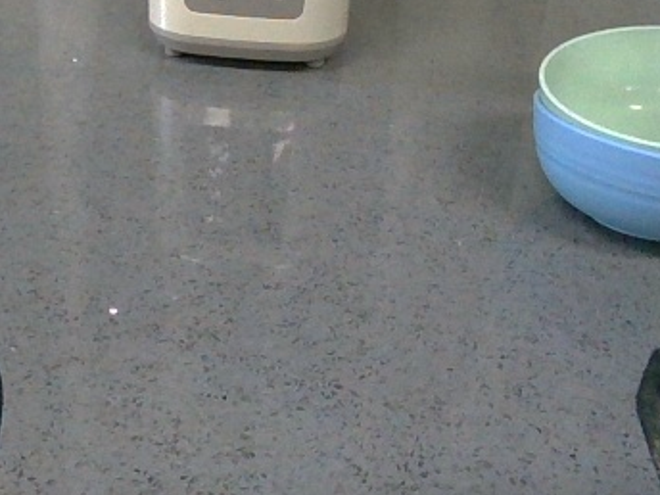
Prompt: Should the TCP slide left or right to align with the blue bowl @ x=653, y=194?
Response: right

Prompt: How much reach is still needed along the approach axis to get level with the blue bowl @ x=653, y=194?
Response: 0.223 m

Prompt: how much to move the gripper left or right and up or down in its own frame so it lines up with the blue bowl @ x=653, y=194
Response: right by 0.177 m, then down by 0.094 m

